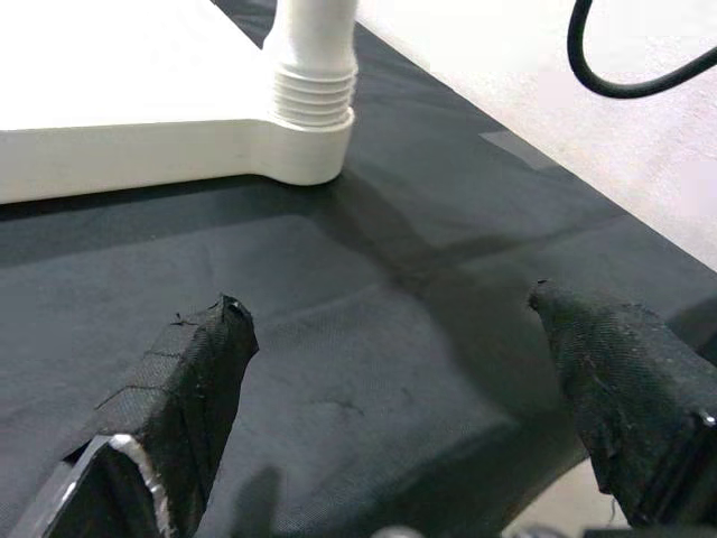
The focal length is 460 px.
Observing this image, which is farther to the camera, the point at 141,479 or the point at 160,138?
the point at 160,138

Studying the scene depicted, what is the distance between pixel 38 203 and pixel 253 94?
0.135 meters

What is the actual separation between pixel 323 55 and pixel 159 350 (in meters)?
0.202

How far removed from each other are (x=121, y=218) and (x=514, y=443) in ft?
0.691

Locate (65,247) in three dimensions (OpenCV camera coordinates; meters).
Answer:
(-0.134, -0.010, 0.205)

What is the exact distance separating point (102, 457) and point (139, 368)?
0.62 inches

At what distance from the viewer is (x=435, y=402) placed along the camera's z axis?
7.34 inches

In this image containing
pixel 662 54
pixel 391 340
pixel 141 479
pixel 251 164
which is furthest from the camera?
pixel 662 54

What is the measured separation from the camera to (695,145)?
1.154 feet

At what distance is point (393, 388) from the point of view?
7.37 inches

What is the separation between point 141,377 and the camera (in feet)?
0.236

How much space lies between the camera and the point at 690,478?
0.063m

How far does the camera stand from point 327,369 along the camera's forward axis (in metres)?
0.187

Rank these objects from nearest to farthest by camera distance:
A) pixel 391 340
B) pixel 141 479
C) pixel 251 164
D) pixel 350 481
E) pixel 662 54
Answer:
pixel 141 479, pixel 350 481, pixel 391 340, pixel 251 164, pixel 662 54

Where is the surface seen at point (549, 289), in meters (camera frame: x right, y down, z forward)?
(0.043, 0.005, 0.102)

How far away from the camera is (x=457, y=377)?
198 millimetres

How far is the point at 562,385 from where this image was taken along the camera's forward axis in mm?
94

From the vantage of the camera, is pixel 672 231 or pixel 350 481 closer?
pixel 350 481

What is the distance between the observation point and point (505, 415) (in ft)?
0.624

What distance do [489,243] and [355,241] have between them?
91 millimetres

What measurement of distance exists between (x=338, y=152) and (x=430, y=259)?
90 mm

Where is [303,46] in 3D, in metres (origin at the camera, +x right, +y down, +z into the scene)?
(-0.029, -0.114, 0.232)
